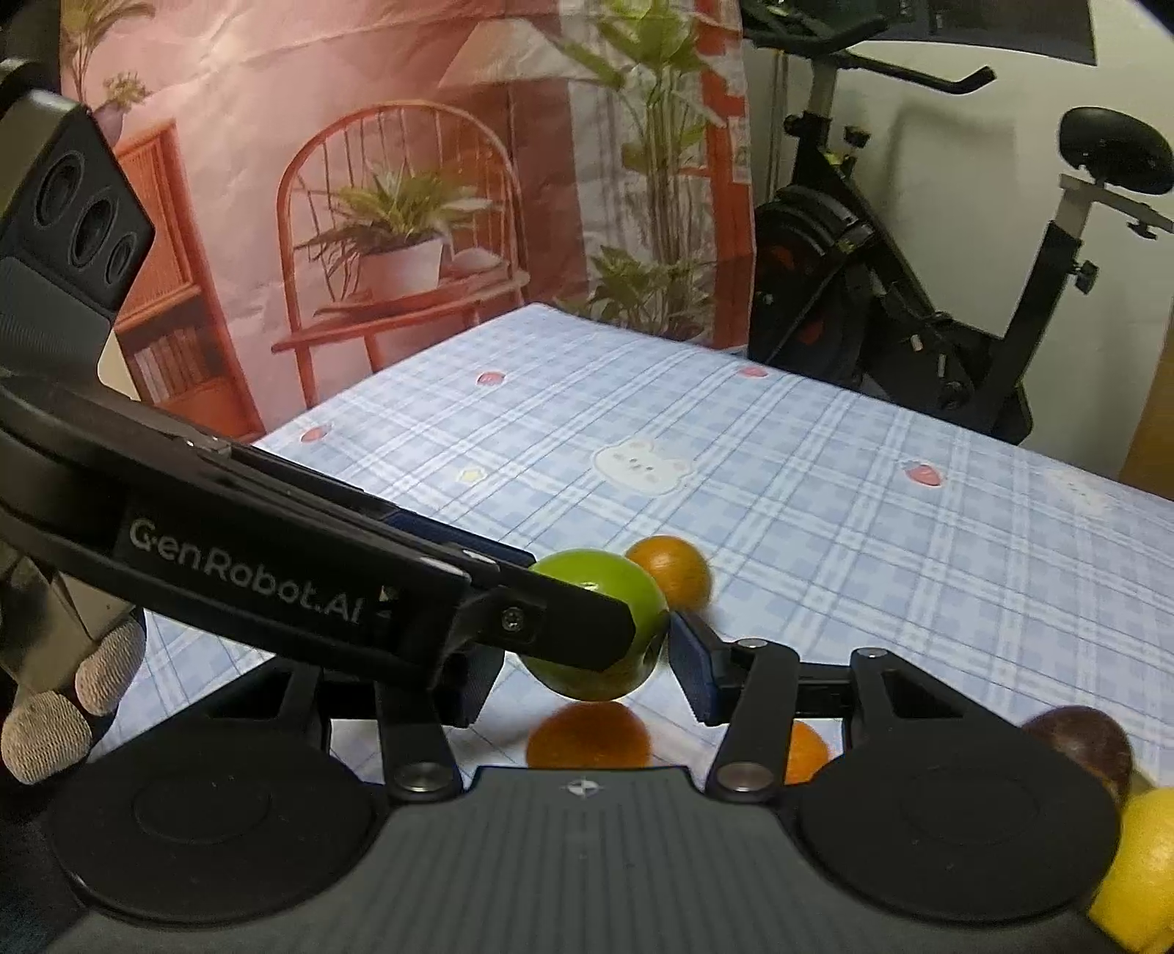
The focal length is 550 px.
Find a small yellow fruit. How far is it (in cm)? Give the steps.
Location: (679, 568)
Edge pixels: (649, 537), (706, 605)
Size in the image = sqrt((706 - 649)^2 + (605 - 537)^2) = 89 px
Real size ≈ 3.6 cm
Depth = focal length * real size / size in the image = 550 * 3.6 / 89 = 22.2 cm
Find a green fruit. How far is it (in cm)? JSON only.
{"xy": [601, 571], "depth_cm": 13.4}
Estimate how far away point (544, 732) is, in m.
0.161
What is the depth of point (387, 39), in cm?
57.3
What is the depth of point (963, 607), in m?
0.211
